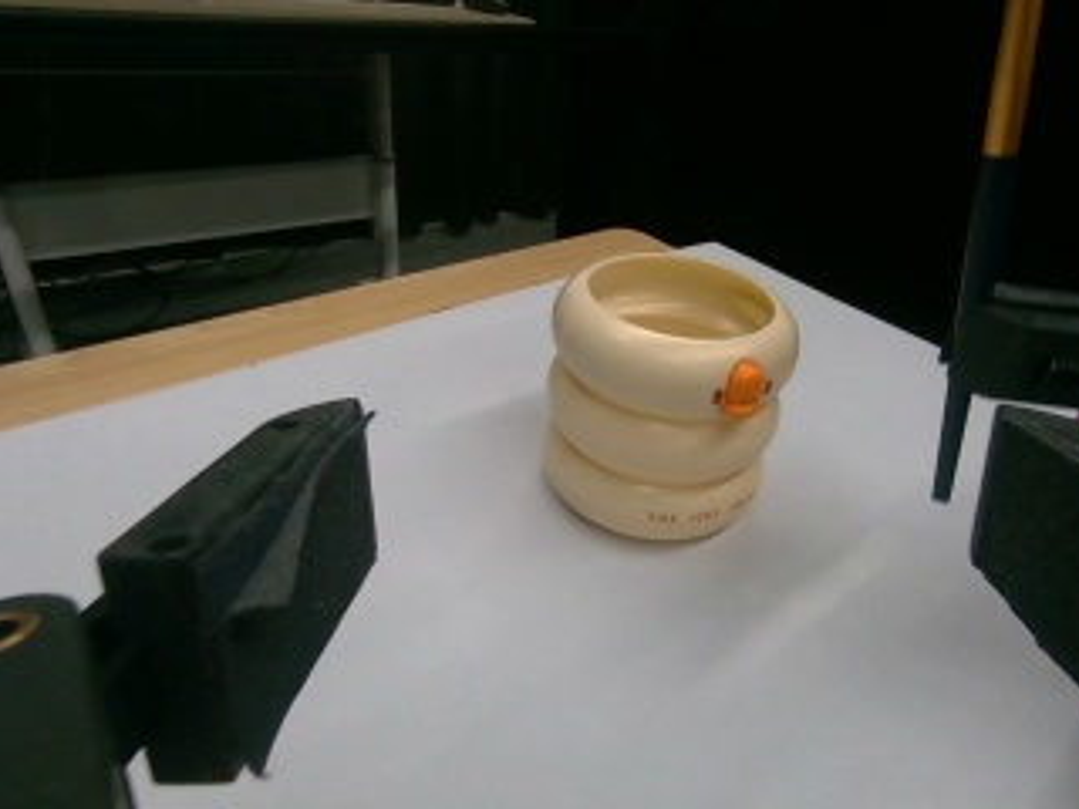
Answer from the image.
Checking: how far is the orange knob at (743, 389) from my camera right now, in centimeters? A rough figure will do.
26 cm
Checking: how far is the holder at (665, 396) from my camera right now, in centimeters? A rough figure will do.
27 cm
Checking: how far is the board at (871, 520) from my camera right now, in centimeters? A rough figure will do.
35 cm
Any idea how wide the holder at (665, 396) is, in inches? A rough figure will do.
4 in
